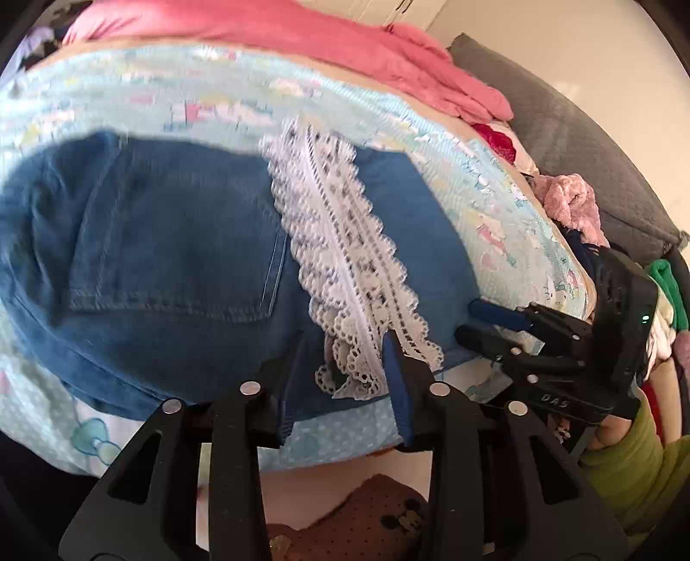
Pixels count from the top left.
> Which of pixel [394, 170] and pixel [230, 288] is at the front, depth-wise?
Pixel [230, 288].
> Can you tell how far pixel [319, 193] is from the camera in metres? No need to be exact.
Approx. 0.17 m.
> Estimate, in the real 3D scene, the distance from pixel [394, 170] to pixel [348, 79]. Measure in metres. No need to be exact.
Approx. 0.46 m.
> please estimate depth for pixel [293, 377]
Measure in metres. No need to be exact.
Approx. 0.09 m.
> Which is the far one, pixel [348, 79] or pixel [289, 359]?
Pixel [348, 79].
